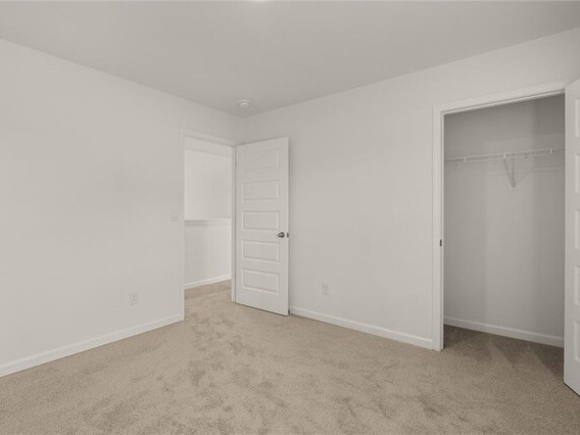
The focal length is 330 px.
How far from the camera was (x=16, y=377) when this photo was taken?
2268mm

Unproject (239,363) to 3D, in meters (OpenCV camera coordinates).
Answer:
(-0.40, 1.15, 2.55)

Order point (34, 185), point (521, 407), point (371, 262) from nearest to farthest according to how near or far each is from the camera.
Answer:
point (521, 407), point (34, 185), point (371, 262)

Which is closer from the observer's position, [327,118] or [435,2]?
[435,2]

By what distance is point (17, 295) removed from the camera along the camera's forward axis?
237cm

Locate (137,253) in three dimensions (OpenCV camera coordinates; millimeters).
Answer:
(-1507, 357, 3142)

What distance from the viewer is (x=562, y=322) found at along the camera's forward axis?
300cm

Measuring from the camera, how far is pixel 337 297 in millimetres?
3497

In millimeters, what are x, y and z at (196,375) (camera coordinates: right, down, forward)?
(-683, 1149, 2342)

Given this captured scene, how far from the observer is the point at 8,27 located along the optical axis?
216 centimetres

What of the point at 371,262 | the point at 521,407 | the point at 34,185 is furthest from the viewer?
the point at 371,262

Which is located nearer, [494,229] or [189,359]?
[189,359]

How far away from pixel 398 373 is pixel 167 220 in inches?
101

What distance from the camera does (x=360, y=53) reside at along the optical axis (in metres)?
2.65

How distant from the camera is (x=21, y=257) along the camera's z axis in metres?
2.39

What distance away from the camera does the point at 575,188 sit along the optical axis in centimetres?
221

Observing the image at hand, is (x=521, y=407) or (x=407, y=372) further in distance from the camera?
(x=407, y=372)

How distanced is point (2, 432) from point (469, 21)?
3.77 metres

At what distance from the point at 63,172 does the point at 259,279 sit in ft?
7.68

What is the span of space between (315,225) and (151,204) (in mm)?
1753

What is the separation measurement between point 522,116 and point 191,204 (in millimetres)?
4612

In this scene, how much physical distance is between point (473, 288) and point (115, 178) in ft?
12.2

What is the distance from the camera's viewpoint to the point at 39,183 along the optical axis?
8.15ft
